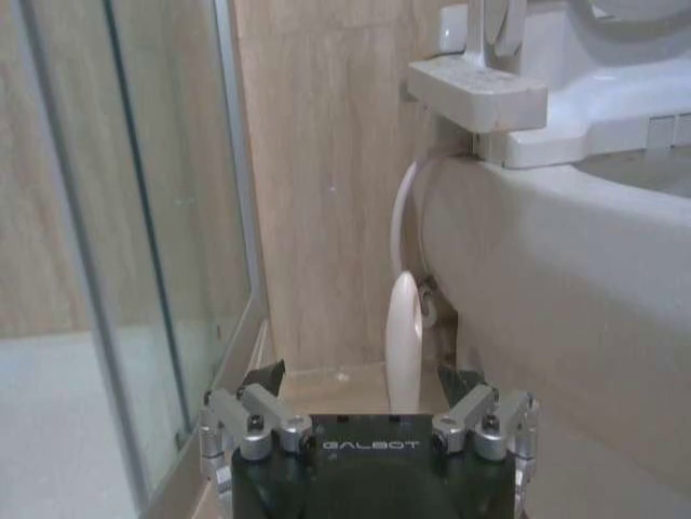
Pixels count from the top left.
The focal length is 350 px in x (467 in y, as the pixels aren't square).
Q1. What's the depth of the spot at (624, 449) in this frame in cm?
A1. About 31.1 centimetres from the camera.

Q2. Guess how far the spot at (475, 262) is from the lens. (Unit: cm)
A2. It's 47.9 centimetres away.

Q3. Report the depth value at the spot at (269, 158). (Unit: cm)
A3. Maybe 77.1 centimetres.

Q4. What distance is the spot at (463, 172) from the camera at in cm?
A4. About 49.1 centimetres.

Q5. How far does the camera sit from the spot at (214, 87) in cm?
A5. Maybe 68.5 centimetres.

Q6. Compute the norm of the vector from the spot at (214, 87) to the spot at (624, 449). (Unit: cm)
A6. The distance is about 74.3 centimetres.

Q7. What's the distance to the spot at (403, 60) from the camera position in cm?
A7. Depth: 74.5 centimetres.

